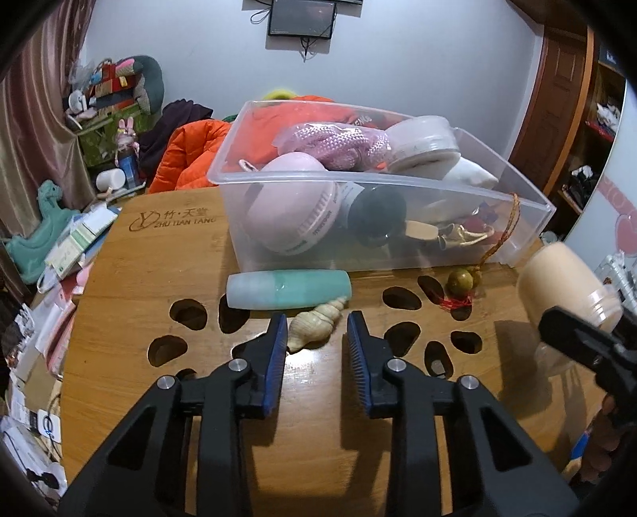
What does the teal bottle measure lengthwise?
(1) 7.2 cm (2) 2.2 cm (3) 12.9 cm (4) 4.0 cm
1
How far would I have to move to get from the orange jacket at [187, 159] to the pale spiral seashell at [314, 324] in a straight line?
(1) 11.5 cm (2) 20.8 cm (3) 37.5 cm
3
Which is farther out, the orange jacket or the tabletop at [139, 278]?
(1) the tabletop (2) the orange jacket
2
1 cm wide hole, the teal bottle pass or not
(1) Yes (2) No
2
